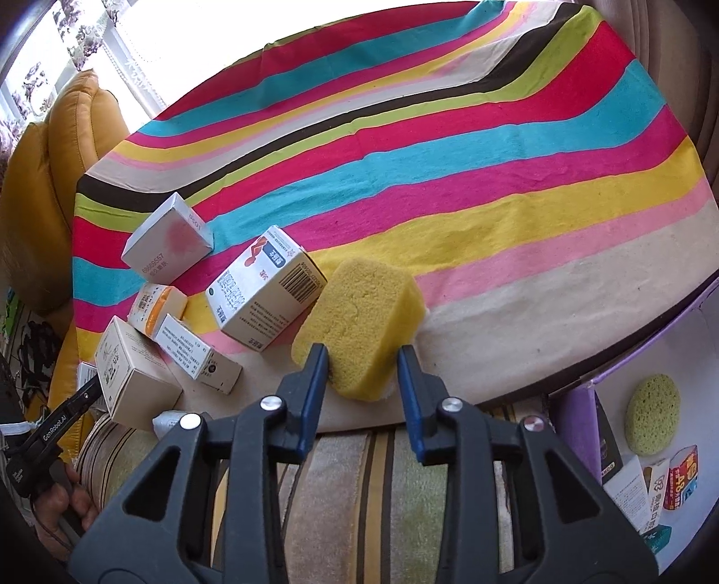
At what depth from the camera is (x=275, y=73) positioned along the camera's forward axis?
0.417 metres

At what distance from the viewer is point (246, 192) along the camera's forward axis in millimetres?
294

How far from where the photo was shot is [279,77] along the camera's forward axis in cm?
42.2

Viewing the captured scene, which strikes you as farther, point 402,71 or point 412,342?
point 402,71

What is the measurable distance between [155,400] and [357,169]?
0.260 meters

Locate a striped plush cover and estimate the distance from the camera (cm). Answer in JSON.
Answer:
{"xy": [369, 494], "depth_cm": 9.3}

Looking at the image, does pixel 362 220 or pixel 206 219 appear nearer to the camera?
pixel 362 220

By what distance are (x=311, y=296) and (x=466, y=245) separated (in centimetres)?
10.5

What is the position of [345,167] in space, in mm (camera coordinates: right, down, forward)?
(-18, -109, 253)

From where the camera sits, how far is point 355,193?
8.86 inches

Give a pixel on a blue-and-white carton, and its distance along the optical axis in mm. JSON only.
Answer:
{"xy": [265, 294], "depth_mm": 148}

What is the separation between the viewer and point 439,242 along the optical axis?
17.3cm

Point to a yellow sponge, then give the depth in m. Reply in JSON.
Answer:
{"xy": [364, 319], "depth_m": 0.118}

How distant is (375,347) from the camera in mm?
109

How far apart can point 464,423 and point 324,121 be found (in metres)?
0.396

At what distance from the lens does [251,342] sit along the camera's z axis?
0.526 ft

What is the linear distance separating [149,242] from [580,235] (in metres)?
0.360

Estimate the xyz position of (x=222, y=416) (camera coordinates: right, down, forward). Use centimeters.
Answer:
(-9.5, 9.2, 15.2)

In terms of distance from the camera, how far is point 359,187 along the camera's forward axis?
228 mm

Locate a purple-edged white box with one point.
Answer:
[652, 426]

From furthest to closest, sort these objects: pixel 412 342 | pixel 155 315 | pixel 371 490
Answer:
pixel 155 315, pixel 412 342, pixel 371 490
